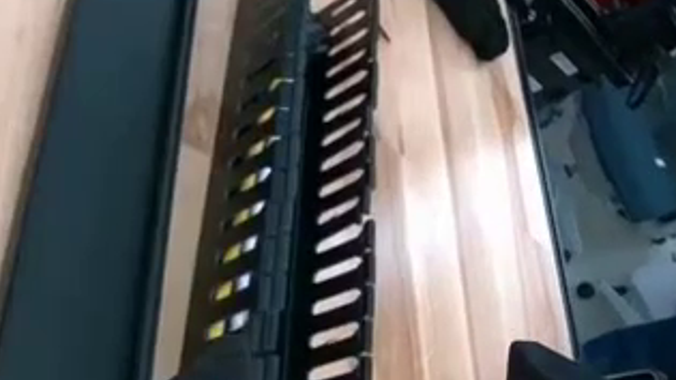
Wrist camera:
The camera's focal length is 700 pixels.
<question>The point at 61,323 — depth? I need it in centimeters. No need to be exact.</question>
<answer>21</answer>
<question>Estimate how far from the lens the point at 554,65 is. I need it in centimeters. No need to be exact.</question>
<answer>78</answer>
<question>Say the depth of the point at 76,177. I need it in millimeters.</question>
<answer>232</answer>
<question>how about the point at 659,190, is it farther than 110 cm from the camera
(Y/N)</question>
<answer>Y</answer>
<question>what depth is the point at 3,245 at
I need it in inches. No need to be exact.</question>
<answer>8</answer>
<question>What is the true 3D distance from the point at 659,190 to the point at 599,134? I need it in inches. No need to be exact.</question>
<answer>11</answer>
